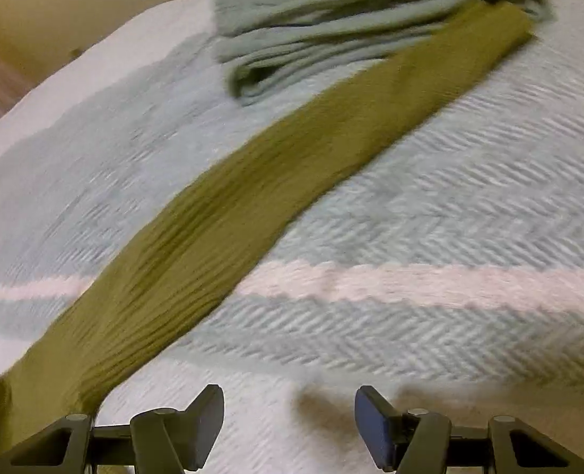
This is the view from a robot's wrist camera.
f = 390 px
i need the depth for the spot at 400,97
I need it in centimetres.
23.0 centimetres
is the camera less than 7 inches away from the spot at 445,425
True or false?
true
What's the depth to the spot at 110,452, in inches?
3.0 inches
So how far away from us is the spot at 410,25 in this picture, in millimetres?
259 millimetres
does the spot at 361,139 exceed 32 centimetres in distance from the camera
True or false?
false
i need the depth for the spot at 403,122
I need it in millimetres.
227 millimetres
